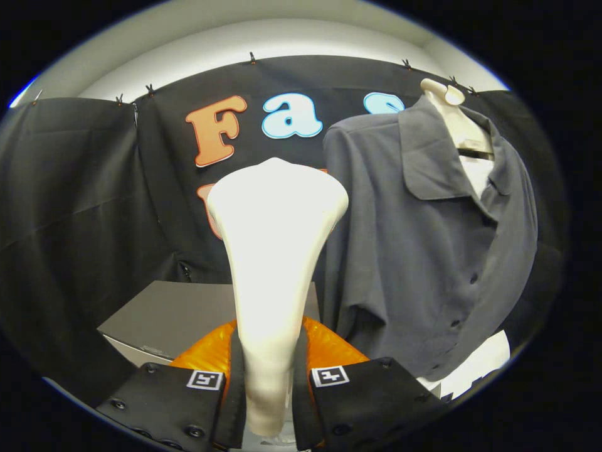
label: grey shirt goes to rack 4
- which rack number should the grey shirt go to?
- rack 4
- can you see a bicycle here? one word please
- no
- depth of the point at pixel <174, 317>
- I'd estimate 370 mm.
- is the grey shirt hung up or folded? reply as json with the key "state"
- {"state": "hung up"}
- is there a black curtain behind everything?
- yes, there is
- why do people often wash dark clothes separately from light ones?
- because the dye from dark clothes can run and stain lighter ones.
